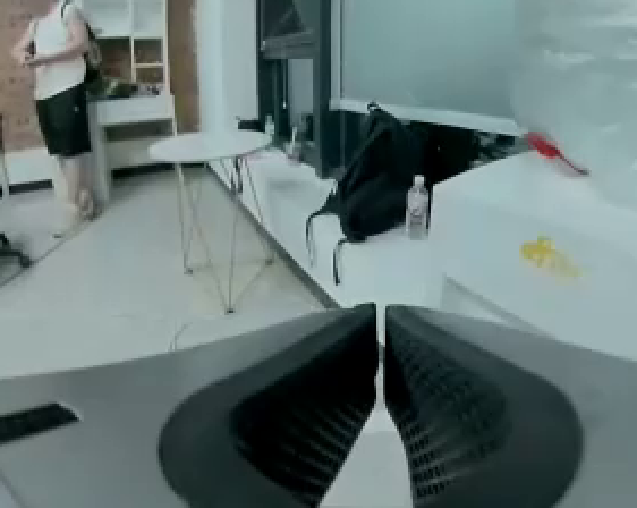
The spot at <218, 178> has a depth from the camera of 308 centimetres.
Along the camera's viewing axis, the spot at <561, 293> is 28 centimetres out.
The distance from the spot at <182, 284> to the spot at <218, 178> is 155 centimetres.
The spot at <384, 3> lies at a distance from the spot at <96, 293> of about 194 centimetres.
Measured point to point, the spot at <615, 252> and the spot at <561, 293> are 7 centimetres apart.
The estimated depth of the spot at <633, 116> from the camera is 20 centimetres.
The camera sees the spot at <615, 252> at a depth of 22 centimetres.
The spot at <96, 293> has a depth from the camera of 168 centimetres.
